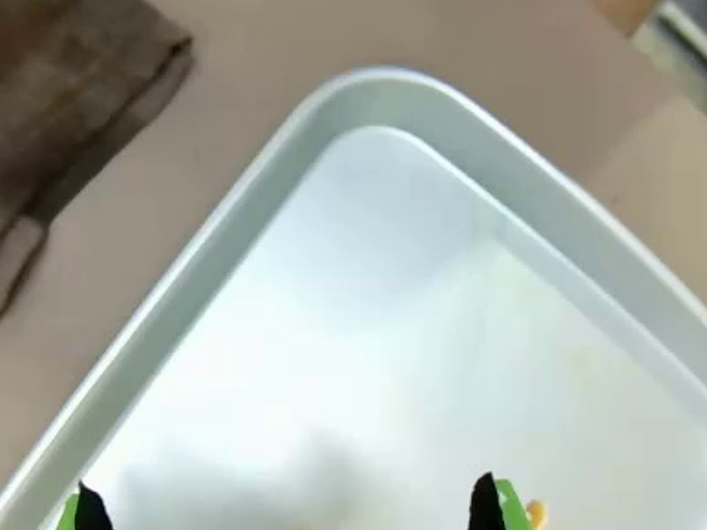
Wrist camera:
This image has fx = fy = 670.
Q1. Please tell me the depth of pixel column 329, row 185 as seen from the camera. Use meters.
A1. About 0.259 m.

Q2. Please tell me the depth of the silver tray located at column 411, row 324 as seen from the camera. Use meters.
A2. About 0.249 m.

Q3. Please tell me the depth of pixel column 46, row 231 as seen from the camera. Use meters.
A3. About 0.242 m.

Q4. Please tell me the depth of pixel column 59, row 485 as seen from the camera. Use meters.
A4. About 0.216 m.

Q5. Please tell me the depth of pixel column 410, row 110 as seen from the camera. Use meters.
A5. About 0.264 m.

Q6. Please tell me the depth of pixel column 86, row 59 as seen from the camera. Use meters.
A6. About 0.251 m.

